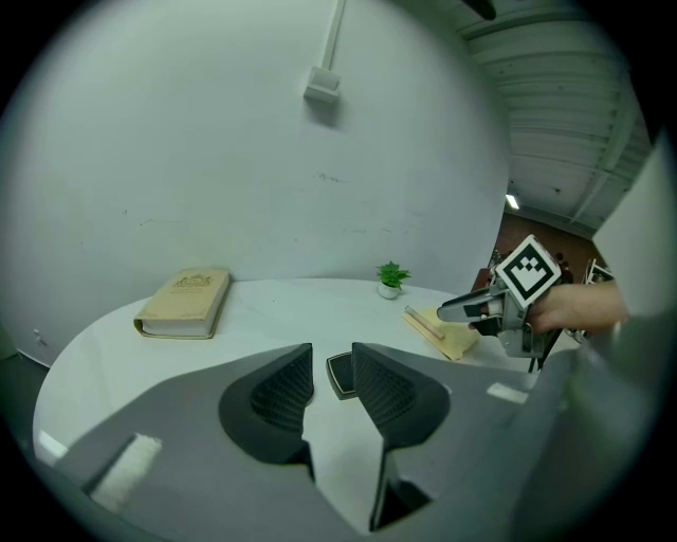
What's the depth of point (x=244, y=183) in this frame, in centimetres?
about 34.8 cm
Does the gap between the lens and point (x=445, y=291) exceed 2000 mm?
no
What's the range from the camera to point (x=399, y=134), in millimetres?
about 450 mm
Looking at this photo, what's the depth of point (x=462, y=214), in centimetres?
about 78.6 cm
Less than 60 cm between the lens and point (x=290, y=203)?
yes
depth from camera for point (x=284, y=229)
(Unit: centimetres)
about 43.6 cm
